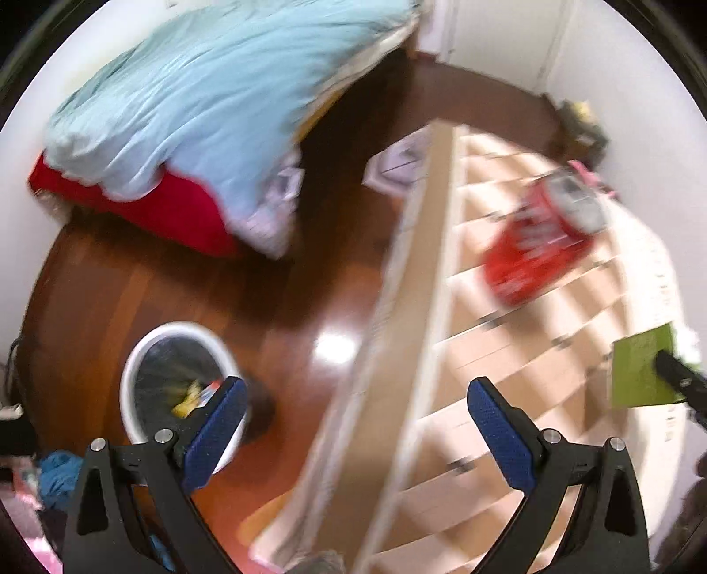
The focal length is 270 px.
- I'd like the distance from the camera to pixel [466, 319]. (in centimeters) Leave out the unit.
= 20.9
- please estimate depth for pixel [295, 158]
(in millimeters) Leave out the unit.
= 375
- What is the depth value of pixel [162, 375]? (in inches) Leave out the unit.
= 15.9
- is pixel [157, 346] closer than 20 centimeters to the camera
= No
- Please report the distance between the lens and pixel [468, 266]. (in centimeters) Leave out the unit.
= 22.7
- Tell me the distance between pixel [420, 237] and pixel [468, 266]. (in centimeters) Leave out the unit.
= 5.2
